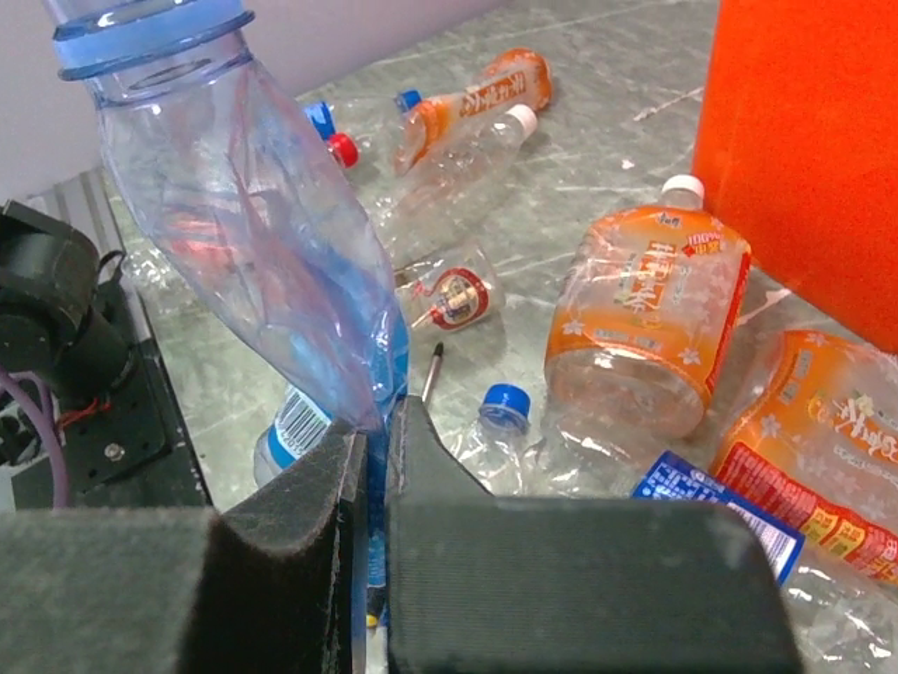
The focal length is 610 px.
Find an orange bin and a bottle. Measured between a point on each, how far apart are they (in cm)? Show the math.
Orange bin: at (846, 167), depth ≈ 35.1 cm
Bottle: at (648, 305), depth ≈ 36.7 cm
Offset across the image ≈ 13.6 cm
Depth offset = 36.7 − 35.1 = 1.6 cm
Total distance = √(offset across the image² + depth offset²) = √(13.6² + 1.6²) = 13.7 cm
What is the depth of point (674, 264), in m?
0.39
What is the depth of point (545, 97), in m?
0.60
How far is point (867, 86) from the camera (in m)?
0.32
